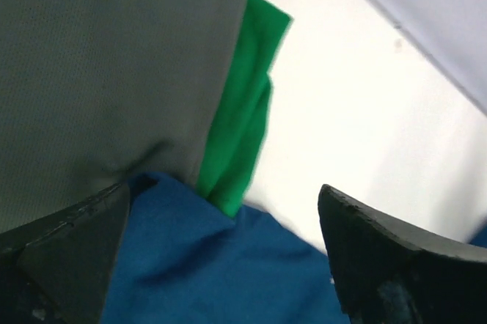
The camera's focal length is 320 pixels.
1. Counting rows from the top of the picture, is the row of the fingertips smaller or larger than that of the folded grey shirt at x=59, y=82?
The row number is larger for the fingertips.
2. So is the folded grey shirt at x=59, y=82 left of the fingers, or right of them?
Left for the folded grey shirt at x=59, y=82.
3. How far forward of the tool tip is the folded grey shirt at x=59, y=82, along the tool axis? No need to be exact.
Around 0.02 m forward.
